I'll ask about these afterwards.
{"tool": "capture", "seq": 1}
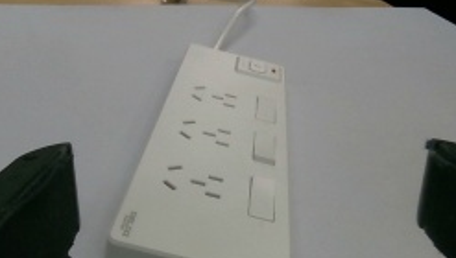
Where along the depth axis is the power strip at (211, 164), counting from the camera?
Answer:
About 227mm
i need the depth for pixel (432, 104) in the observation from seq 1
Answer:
About 413mm
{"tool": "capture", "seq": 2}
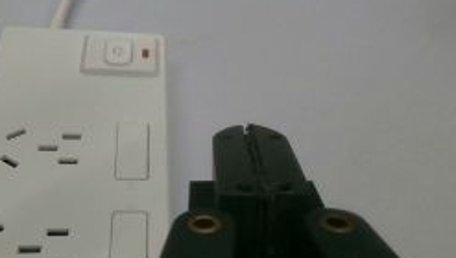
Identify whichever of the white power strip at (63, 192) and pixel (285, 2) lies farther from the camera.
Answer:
Pixel (285, 2)
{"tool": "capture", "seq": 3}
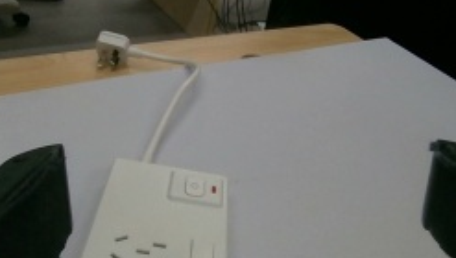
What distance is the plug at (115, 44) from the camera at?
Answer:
About 445mm
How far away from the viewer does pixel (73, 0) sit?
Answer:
About 1971mm
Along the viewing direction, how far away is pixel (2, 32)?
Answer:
About 1589mm
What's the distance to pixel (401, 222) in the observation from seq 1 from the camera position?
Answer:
About 262mm
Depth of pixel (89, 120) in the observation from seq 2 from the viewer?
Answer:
About 176mm
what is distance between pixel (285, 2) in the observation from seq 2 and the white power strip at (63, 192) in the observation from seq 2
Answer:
About 215mm
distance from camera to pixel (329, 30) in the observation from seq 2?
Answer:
About 287mm
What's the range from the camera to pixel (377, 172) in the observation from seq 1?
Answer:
About 298mm
